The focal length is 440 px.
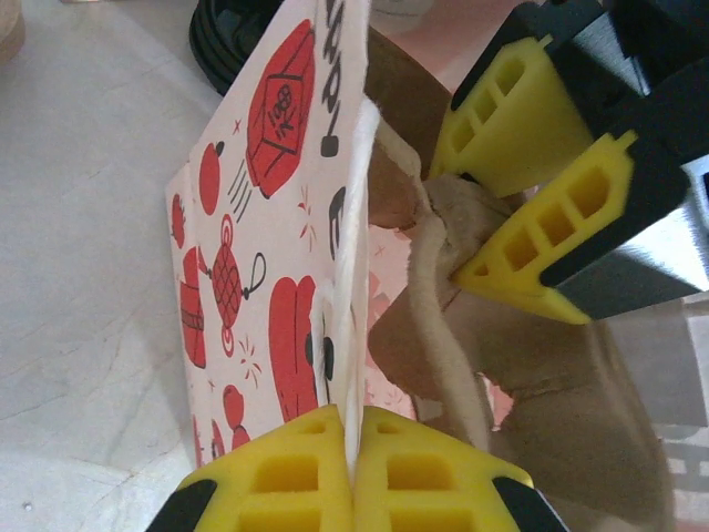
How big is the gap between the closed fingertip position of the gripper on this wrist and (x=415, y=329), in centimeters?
2.8

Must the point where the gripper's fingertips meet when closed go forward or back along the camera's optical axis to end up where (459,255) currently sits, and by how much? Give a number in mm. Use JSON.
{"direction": "forward", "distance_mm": 35}

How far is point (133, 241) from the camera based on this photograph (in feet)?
0.978

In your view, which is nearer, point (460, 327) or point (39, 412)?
point (460, 327)

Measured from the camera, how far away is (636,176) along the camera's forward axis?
0.302ft

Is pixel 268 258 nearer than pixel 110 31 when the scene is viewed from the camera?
Yes

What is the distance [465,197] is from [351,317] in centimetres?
7.4

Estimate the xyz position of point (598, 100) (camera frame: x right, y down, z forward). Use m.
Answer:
(0.077, -0.051, 0.132)

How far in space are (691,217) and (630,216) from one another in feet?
0.035

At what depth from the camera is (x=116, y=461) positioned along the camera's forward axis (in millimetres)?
275

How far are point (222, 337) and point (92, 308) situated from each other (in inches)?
5.29

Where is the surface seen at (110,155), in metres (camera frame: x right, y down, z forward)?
(-0.164, -0.077, 0.298)

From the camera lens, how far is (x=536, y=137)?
0.141 metres

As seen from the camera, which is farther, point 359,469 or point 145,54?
point 145,54

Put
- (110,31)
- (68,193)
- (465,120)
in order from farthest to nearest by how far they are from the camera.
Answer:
1. (110,31)
2. (68,193)
3. (465,120)

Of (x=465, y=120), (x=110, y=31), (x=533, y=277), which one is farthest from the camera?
(x=110, y=31)

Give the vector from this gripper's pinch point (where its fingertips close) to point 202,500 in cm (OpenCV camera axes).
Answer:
(-2.1, -0.4, -3.5)

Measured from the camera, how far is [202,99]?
337 mm

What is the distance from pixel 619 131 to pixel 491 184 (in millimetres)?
59

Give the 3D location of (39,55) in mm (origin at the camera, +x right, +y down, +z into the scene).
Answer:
(-204, -139, 284)

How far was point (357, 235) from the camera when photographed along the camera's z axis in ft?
0.252

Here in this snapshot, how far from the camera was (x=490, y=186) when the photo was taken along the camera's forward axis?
0.154 m

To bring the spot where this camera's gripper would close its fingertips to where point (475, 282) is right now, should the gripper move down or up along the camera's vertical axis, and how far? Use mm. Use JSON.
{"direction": "up", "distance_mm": 31}

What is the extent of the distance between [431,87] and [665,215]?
11.2 centimetres

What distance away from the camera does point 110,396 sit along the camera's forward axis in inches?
10.96

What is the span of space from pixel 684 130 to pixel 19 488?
342mm

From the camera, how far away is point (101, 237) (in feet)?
0.945
